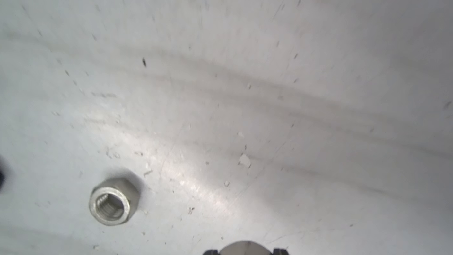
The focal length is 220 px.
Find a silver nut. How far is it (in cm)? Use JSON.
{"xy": [115, 196], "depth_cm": 13.6}
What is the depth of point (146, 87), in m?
0.125
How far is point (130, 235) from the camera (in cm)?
14.3
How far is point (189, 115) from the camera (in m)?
0.129
